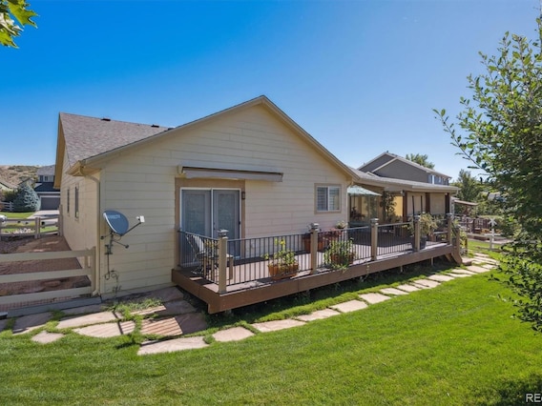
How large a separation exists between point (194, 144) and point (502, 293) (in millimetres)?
9397

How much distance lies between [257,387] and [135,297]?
4410 mm

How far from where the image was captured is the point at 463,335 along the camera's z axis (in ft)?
15.1

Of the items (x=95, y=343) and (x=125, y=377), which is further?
(x=95, y=343)

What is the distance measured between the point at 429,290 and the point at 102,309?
8.11 metres

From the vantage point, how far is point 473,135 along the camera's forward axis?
310 centimetres

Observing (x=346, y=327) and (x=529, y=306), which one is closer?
(x=529, y=306)

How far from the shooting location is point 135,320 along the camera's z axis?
5.45 m

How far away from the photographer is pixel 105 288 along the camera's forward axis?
21.6 ft

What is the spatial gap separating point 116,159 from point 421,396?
7.20m

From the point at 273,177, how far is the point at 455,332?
6.02m

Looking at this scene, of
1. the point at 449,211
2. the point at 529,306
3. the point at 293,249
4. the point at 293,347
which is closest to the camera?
the point at 529,306

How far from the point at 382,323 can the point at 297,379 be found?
101 inches

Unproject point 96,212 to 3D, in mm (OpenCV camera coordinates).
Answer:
(-4062, 210, 6655)

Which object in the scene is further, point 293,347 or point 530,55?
point 293,347

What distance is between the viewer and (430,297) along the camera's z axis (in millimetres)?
6881

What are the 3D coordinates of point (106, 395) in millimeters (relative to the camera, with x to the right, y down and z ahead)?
(-1906, 2245, 3299)

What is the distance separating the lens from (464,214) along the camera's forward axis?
93.8 feet

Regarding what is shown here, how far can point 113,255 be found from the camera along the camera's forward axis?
264 inches

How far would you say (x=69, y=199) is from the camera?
42.9 feet

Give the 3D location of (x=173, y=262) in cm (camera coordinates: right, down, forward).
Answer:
(-257, 157, 742)

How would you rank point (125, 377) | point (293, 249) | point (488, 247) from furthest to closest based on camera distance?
point (488, 247), point (293, 249), point (125, 377)

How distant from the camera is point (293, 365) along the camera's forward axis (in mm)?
3829
